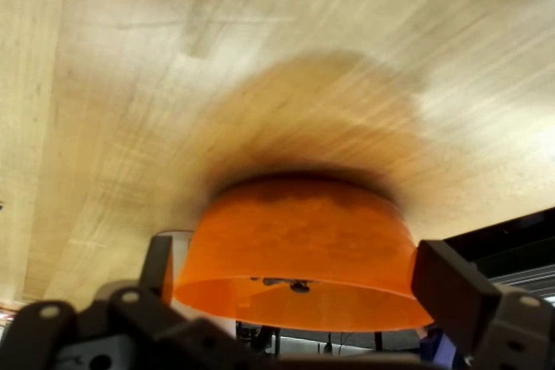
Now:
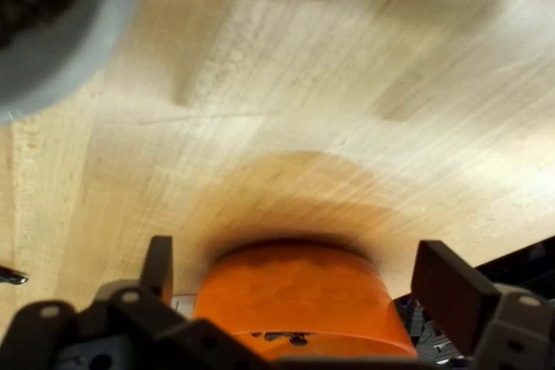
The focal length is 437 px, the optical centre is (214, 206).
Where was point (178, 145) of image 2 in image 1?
[165, 58]
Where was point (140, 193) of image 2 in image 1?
[120, 117]
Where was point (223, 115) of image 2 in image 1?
[221, 20]
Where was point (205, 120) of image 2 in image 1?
[199, 26]
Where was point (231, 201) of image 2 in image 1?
[226, 134]
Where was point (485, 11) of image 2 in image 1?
out of view
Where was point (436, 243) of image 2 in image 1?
on the gripper
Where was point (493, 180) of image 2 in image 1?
[538, 127]
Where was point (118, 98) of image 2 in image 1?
out of view
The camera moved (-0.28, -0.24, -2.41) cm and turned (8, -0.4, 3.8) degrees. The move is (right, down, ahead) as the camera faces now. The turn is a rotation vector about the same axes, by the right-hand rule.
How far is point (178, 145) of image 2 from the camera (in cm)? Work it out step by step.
Same point in image 1: (165, 58)
Lens distortion: small
Corrected for the turn = (165, 58) rotated by (-8, 0.4, -3.8) degrees = (162, 127)
Parallax in y = 127 - 145 = -18 px
Pixels from centre = 127 - 206 = -79 px
Depth = (focal length * move down - pixels from centre * move ahead) / parallax = (437 * (-0.24) - (-79) * (-2.41)) / (-18) = (-104.88 - 190.39) / (-18) = -295.27 / (-18) = 16.4 cm
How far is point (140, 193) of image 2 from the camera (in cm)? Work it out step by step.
Same point in image 1: (120, 117)
Lens distortion: small
Corrected for the turn = (120, 117) rotated by (-8, 0.4, -3.8) degrees = (121, 185)
Parallax in x = 121 - 140 = -19 px
Pixels from centre = 121 - 214 = -93 px
Depth = (focal length * move right - pixels from centre * move ahead) / parallax = (437 * (-0.28) - (-93) * (-2.41)) / (-19) = (-122.36 - 224.13) / (-19) = -346.49 / (-19) = 18.2 cm
